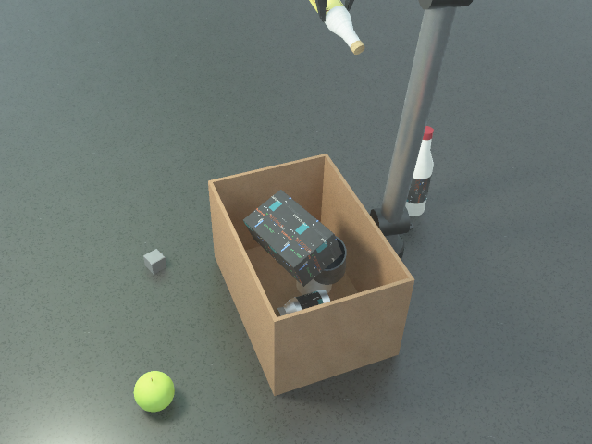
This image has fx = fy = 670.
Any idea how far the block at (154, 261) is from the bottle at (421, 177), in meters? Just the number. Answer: 0.62
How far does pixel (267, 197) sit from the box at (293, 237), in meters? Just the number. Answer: 0.22
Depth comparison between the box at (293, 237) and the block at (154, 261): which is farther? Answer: block
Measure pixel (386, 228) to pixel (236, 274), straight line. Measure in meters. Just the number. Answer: 0.34
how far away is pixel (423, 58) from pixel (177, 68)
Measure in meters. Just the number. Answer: 1.14
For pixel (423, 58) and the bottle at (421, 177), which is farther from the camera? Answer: bottle at (421, 177)
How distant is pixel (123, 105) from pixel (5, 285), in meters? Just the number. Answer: 0.69
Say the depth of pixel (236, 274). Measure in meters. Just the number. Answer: 1.30
